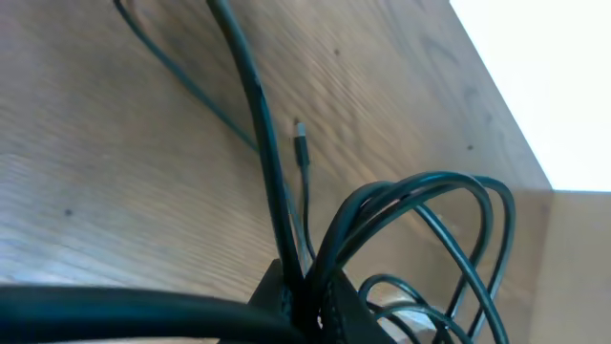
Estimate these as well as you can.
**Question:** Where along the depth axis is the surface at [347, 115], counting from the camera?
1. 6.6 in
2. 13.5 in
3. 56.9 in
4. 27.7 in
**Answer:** 2

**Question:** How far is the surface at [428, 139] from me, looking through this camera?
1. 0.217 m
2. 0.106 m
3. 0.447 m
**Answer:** 3

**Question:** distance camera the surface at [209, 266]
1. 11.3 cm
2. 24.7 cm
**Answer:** 2

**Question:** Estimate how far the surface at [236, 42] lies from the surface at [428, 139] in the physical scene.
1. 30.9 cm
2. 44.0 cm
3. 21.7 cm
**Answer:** 1

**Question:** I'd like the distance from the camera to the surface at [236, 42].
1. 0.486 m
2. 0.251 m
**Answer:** 2

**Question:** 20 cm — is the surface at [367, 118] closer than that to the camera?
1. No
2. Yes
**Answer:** 1

